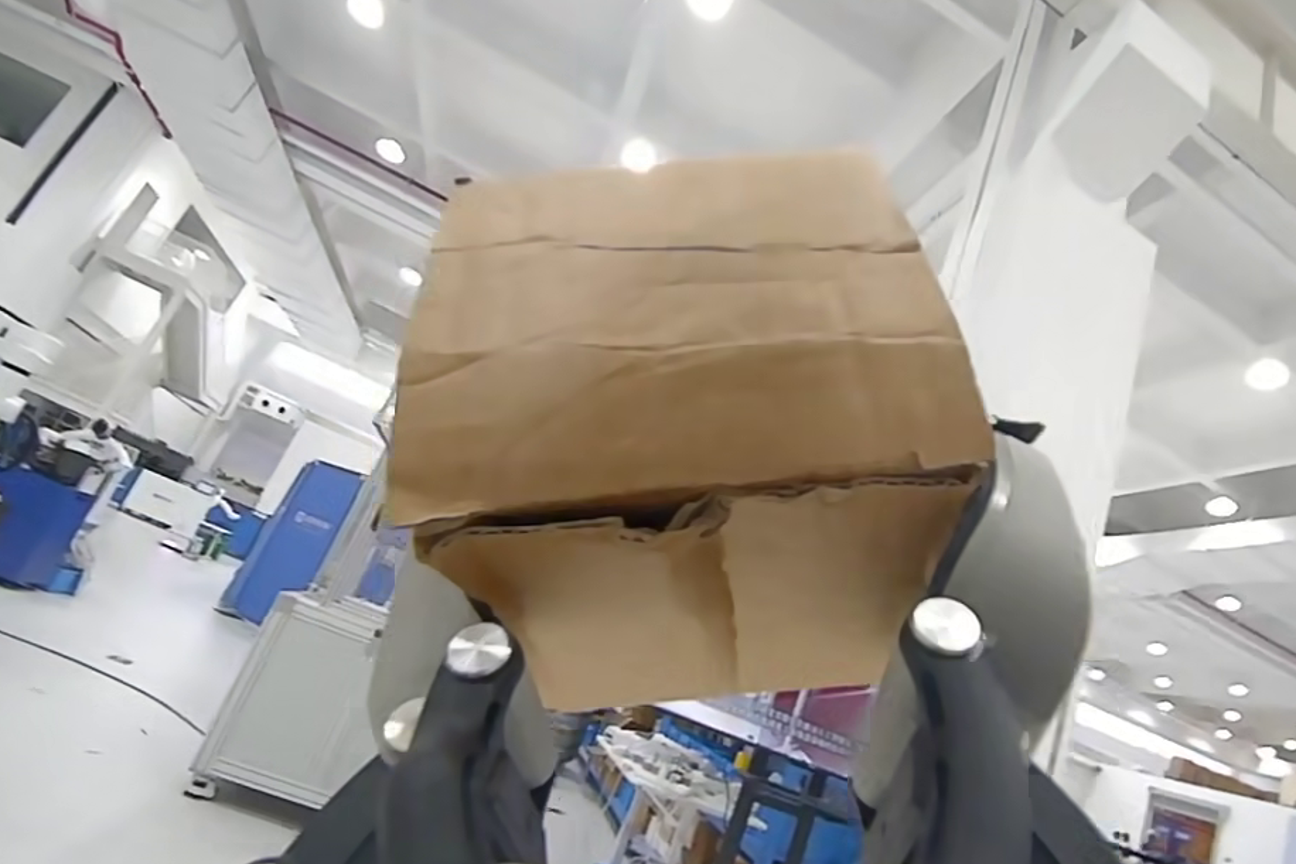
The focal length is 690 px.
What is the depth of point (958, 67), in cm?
342.9
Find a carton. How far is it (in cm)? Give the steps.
Position in the image: (685, 379)
Endpoints: (387, 458), (982, 405)
Apparent span = sqrt((982 - 387)^2 + (458 - 405)^2) = 597 px
Actual span ≈ 8.3 cm
Depth = focal length * actual span / apparent span = 690 * 8.3 / 597 = 9.6 cm
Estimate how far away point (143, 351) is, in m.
5.432
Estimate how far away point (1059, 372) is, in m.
2.479
